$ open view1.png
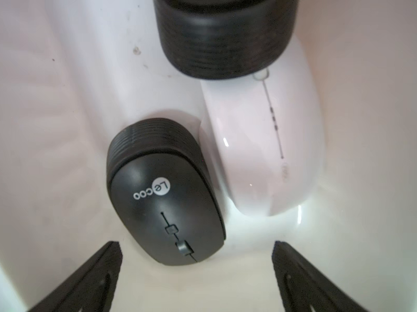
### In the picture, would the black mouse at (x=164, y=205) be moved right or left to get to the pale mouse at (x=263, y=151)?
Right.

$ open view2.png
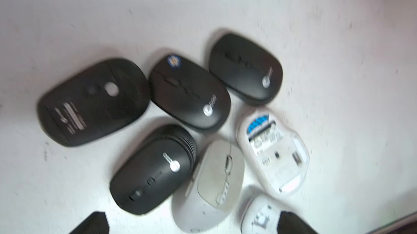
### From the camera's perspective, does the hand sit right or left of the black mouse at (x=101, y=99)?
Right.

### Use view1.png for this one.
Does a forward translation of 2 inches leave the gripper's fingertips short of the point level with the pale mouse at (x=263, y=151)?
No.

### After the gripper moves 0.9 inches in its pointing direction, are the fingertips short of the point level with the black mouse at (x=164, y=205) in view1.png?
No.

